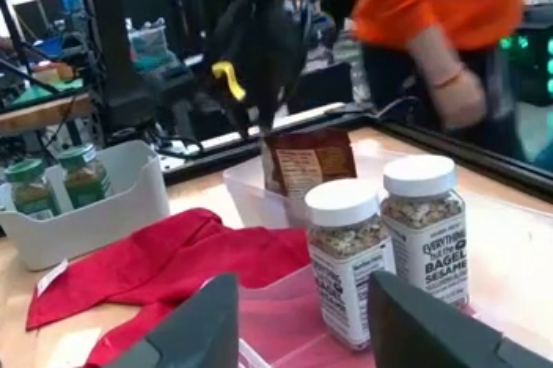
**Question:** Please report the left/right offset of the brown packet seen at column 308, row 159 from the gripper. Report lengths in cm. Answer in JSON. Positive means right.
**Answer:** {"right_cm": 3.1}

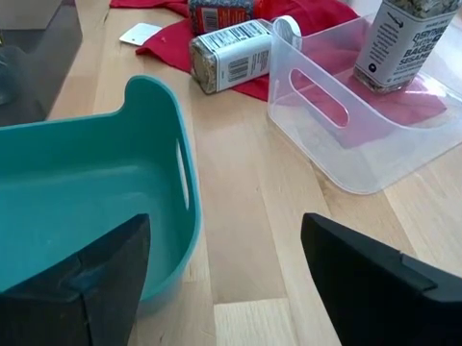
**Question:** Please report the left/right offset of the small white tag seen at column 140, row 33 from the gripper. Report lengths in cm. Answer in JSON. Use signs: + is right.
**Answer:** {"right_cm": -8.4}

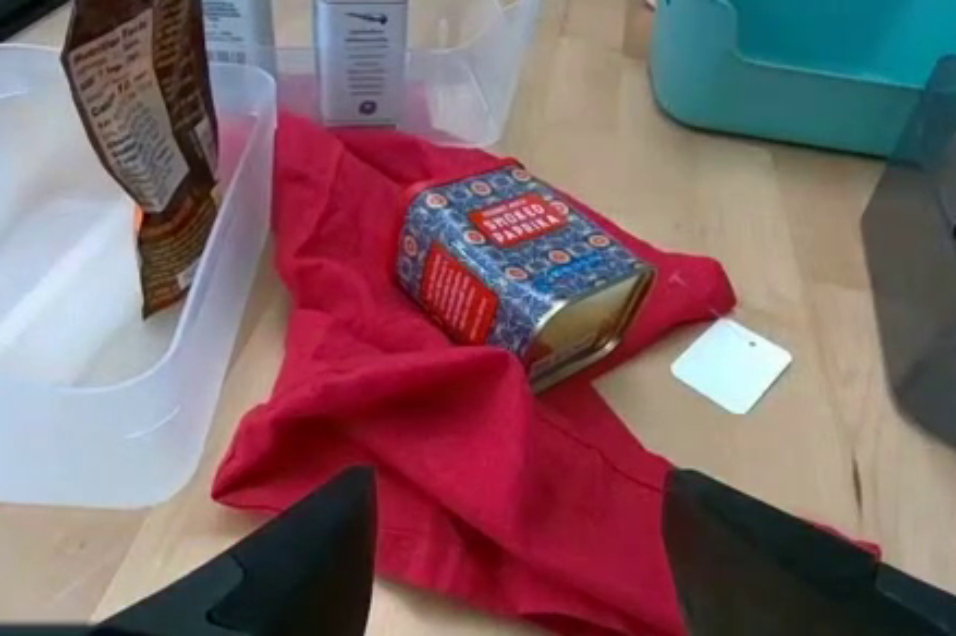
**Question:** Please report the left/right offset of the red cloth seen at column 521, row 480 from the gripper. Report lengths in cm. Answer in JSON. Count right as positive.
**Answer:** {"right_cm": 1.4}

